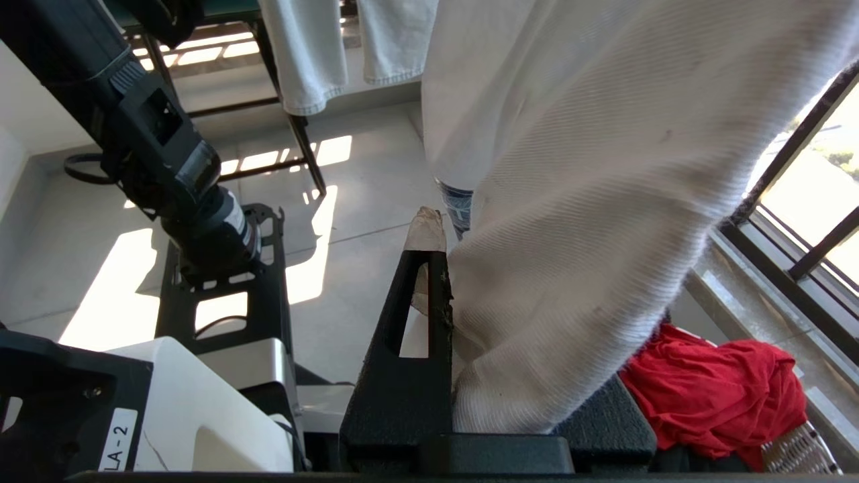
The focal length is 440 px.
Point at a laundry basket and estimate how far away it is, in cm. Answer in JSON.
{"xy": [798, 455], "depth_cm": 56.1}
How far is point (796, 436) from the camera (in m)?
0.565
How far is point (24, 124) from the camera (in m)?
1.297
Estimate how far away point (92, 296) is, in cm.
109.2
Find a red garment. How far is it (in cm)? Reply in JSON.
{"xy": [719, 386], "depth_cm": 55.7}
